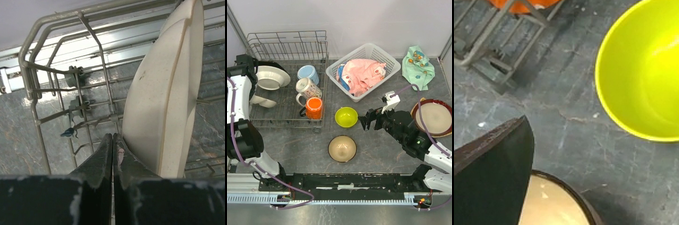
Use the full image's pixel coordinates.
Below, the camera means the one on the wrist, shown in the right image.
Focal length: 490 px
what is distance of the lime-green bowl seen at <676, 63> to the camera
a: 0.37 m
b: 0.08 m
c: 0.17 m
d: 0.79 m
a: 0.37 m
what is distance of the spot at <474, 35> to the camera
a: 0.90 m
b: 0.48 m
b: 0.48 m
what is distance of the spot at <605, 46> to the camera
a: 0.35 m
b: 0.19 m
a: 0.35 m
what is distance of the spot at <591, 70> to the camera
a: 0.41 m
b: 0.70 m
a: 0.41 m
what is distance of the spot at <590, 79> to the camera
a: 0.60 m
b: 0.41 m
b: 0.41 m
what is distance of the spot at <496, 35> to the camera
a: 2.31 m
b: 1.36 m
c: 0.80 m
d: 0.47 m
d: 0.47 m
